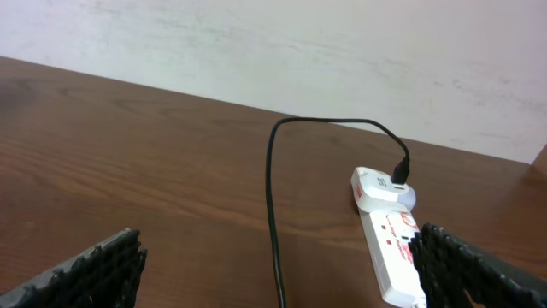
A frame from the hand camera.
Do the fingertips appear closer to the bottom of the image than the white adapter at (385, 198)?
Yes.
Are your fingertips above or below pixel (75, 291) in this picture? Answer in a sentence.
In the picture, the fingertips are above pixel (75, 291).
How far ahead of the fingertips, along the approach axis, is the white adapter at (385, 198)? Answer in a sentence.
For the fingertips to be even with the white adapter at (385, 198), the arm must advance 20.9 cm.
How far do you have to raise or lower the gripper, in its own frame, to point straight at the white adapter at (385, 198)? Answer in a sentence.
The TCP, moving up or down in the gripper's frame to center on the white adapter at (385, 198), needs to go 11.6 cm down.
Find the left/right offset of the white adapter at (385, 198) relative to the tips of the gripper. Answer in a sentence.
The left/right gap between the gripper fingers and the white adapter at (385, 198) measures 13.5 cm right.
